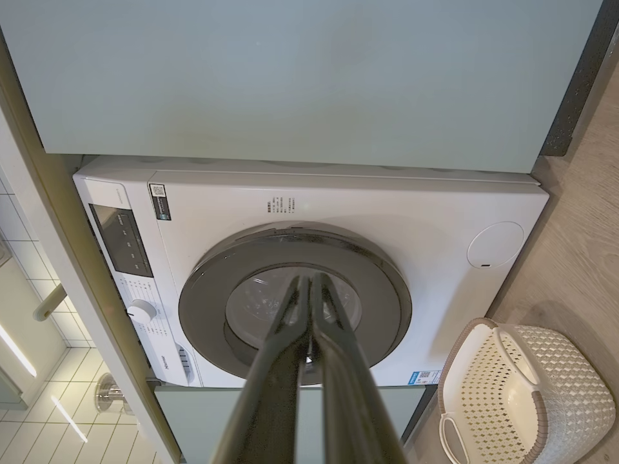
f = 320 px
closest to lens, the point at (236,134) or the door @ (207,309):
The point at (236,134)
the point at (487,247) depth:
25 in
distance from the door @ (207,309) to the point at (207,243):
7 in
